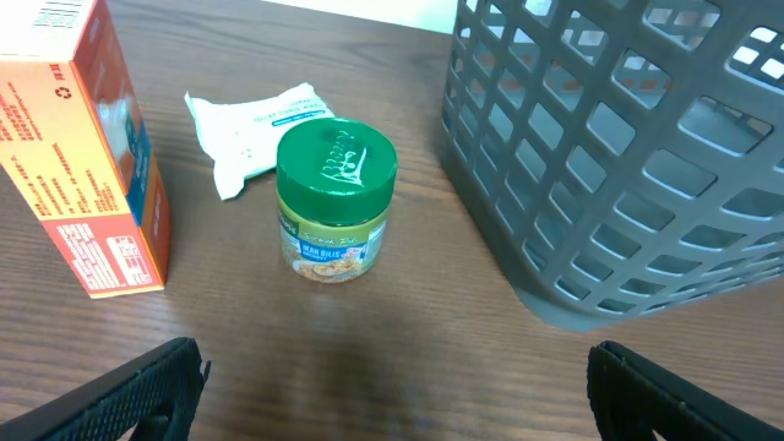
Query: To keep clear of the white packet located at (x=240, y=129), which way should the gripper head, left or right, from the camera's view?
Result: Right.
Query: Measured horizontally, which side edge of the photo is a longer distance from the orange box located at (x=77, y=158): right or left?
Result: Right.
